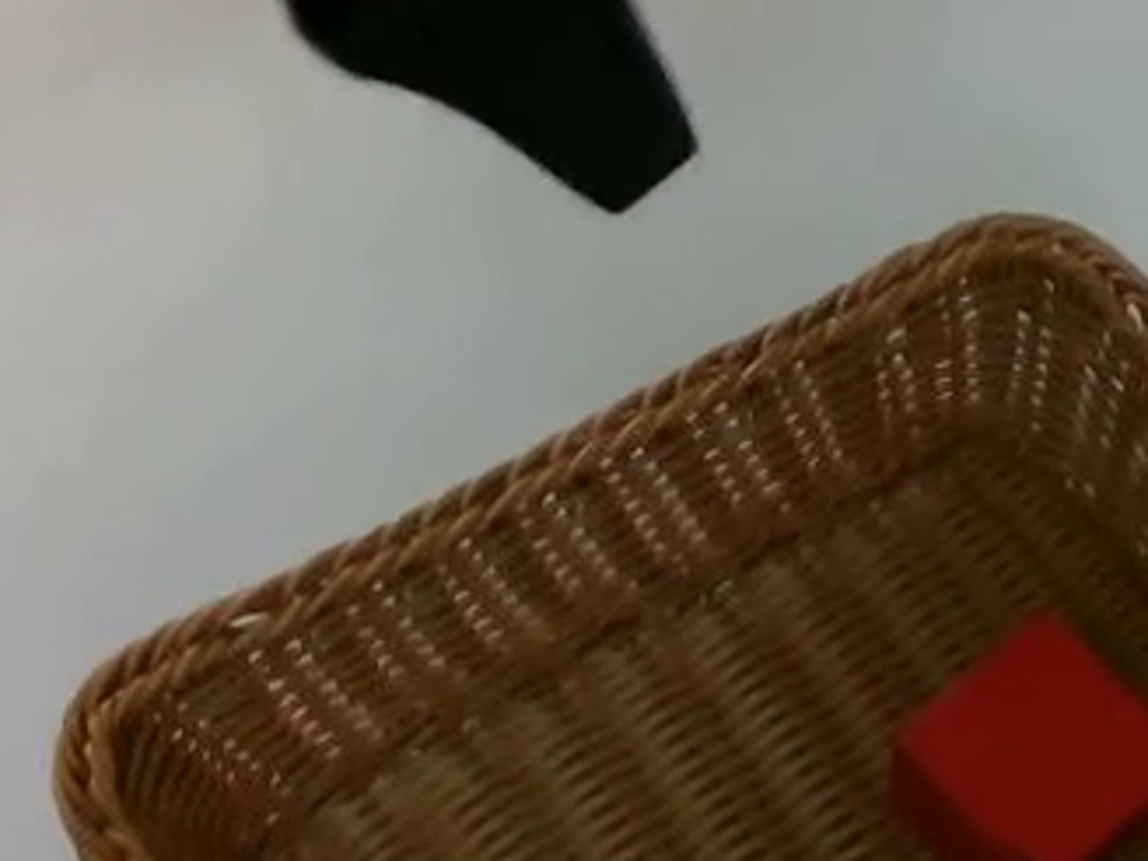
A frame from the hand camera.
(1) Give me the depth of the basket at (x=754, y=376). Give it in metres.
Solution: approximately 0.538 m
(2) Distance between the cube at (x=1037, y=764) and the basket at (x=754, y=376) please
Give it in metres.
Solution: approximately 0.127 m
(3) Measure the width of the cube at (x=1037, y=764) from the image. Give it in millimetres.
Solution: approximately 59 mm
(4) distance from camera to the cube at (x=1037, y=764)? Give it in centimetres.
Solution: approximately 48.8 cm
